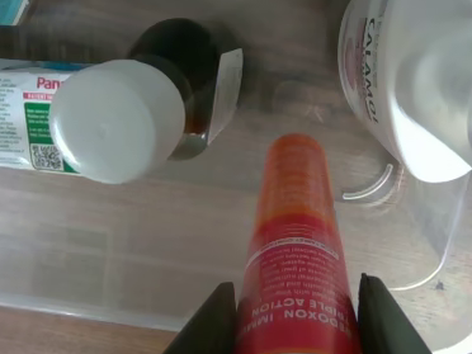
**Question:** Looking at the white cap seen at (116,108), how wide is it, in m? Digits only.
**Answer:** 0.034

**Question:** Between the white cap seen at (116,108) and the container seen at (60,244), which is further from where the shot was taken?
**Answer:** container

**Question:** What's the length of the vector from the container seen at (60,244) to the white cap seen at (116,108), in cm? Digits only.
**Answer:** 18.6

